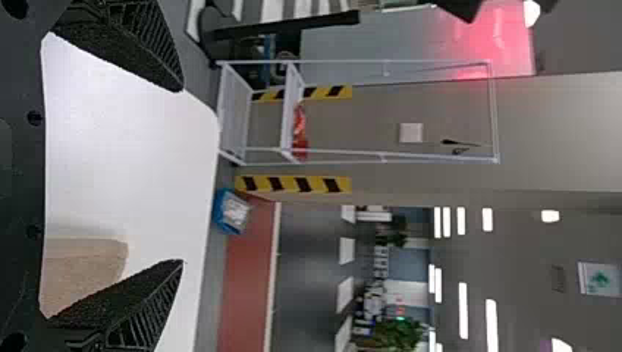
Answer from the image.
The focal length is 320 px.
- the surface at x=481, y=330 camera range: 5.9 m
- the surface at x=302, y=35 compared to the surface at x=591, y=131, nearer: the surface at x=591, y=131
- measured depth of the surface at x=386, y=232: 14.4 m
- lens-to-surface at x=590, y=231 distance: 2.7 m
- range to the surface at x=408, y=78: 2.0 m
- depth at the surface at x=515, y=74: 1.9 m
